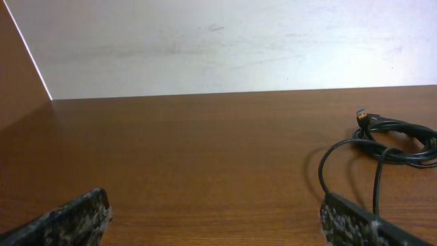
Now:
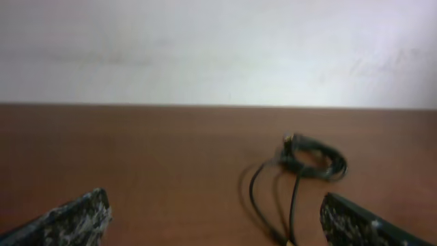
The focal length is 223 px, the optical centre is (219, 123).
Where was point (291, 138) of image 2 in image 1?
[366, 118]
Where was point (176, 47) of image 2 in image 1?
[228, 32]
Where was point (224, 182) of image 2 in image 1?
[287, 166]
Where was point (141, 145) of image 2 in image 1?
[197, 131]
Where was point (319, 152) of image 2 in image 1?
[404, 134]
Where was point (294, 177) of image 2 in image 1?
[375, 161]
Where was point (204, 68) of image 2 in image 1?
[258, 52]
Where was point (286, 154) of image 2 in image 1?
[360, 136]
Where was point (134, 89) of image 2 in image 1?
[189, 79]
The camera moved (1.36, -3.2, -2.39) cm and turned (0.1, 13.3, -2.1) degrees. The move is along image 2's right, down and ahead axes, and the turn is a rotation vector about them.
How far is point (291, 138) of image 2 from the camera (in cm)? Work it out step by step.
Match in image 1: (366, 118)
Lens distortion: small
With the camera's turn undone = (366, 118) rotated by (-0.1, -13.3, 2.1) degrees = (301, 123)
Parallax in y = 123 - 138 = -15 px
Pixels from centre = 123 - 123 = 0 px
Depth = (focal length * move down - pixels from centre * move ahead) / parallax = (223 * (-3.2) - 0 * (-2.39)) / (-15) = (-713.6 - 0) / (-15) = -713.6 / (-15) = 47.6 cm
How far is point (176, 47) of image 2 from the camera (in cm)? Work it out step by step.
Match in image 1: (228, 32)
Lens distortion: small
With the camera's turn undone = (228, 32) rotated by (-0.1, -13.3, 2.1) degrees = (179, 30)
Parallax in y = 30 - 47 = -17 px
Pixels from centre = 30 - 123 = -93 px
Depth = (focal length * move down - pixels from centre * move ahead) / parallax = (223 * (-3.2) - (-93) * (-2.39)) / (-17) = (-713.6 - 222.27) / (-17) = -935.87 / (-17) = 55.1 cm
